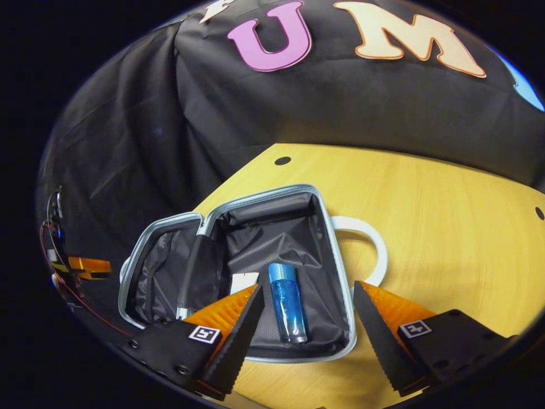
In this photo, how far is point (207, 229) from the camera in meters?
0.328

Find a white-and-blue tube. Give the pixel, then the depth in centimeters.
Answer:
(243, 282), 27.9 centimeters

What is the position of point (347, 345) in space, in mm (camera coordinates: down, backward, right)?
(157, -115, 63)

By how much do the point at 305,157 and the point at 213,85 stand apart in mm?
542

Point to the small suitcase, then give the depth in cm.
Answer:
(336, 273), 18.5 cm

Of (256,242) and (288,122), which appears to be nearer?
(256,242)

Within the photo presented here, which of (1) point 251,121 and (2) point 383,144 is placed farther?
(1) point 251,121

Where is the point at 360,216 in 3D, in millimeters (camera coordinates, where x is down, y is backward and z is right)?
(26, -329, 172)

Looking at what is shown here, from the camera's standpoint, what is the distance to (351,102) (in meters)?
0.399

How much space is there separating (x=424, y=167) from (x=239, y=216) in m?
0.503

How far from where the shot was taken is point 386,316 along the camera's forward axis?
2.75 inches

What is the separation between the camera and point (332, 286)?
0.639ft

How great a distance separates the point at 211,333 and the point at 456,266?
347 millimetres

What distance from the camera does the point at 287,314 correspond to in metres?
0.194

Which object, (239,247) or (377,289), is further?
(239,247)

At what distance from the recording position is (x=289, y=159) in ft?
1.990

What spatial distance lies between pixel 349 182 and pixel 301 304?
33.4 cm

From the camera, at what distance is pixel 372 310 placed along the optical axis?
0.088m

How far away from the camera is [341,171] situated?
0.462 metres

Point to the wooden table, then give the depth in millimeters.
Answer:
(455, 226), 216 millimeters

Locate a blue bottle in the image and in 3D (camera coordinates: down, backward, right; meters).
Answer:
(286, 303), at (0.146, -0.206, 0.013)
